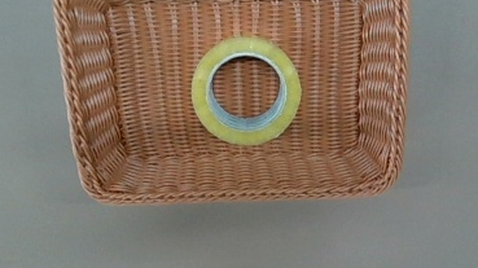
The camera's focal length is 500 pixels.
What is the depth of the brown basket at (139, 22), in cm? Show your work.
Actual span ≈ 34.0 cm
Opposite edges: (65, 83), (405, 77)
Span in the image = √((405 − 65)² + (83 − 77)²) = 340 px
Distance from the camera = focal length × actual span ÷ span in the image = 500 × 34.0 ÷ 340 = 50.0 cm
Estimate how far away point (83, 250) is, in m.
0.613
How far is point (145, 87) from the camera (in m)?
0.554
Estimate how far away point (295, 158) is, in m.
0.581
